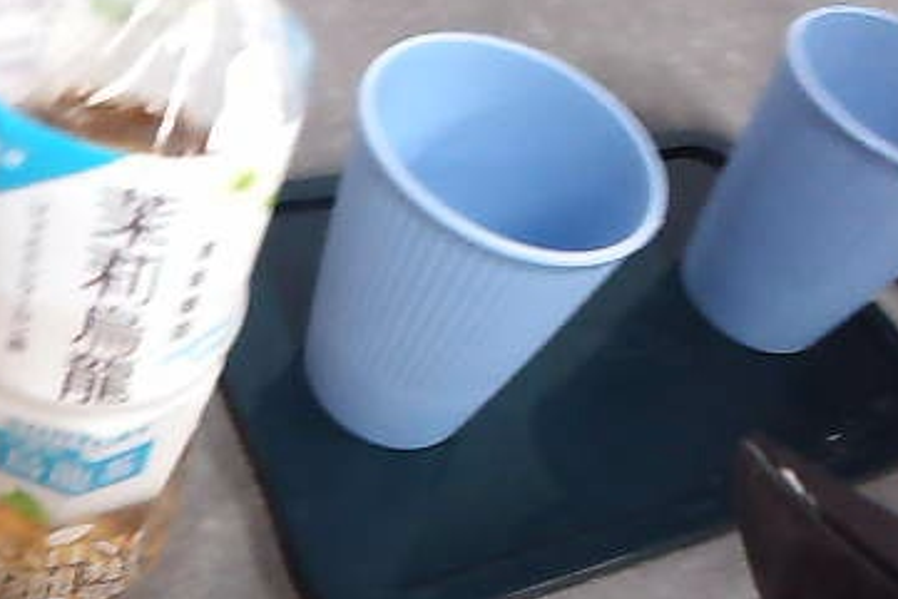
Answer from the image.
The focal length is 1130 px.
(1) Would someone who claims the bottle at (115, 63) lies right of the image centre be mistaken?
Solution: Yes.
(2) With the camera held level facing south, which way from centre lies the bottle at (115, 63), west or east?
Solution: East.
